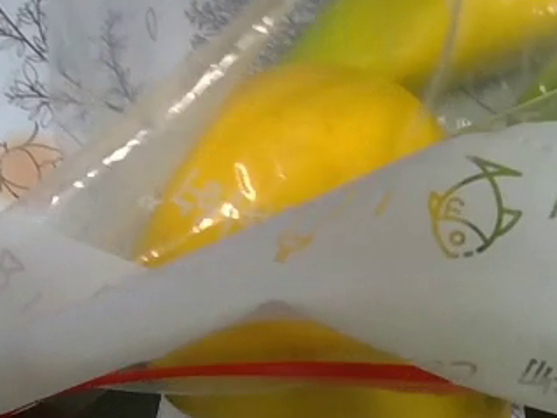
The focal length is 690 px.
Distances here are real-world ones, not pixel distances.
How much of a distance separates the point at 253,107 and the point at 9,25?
10.7cm

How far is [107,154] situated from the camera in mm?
183

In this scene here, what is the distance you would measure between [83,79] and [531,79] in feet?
0.389

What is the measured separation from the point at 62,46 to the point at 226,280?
13.1 cm

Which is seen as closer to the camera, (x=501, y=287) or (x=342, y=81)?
(x=501, y=287)

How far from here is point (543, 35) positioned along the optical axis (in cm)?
15.0

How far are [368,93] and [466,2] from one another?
4.0 cm

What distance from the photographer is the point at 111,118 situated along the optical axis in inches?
7.64

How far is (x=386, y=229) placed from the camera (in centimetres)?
9.1

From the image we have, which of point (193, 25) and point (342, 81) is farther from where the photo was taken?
point (193, 25)

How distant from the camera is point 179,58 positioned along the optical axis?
0.195 metres

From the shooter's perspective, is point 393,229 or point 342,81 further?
point 342,81

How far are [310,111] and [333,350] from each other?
46 mm

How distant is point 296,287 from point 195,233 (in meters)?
0.035

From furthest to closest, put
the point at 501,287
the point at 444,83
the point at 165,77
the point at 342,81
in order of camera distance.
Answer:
the point at 165,77 > the point at 444,83 > the point at 342,81 > the point at 501,287

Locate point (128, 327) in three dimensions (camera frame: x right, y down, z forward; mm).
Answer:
(-21, 17, 96)

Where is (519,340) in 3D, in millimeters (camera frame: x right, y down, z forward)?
(31, 17, 85)

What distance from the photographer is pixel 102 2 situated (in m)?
0.203

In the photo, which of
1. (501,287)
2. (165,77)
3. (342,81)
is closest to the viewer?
(501,287)

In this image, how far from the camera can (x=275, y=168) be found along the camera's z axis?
12.3cm

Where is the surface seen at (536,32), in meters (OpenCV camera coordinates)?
(0.056, -0.038, 0.150)

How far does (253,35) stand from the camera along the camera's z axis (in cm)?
19.0

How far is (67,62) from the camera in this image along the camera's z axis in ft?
0.657
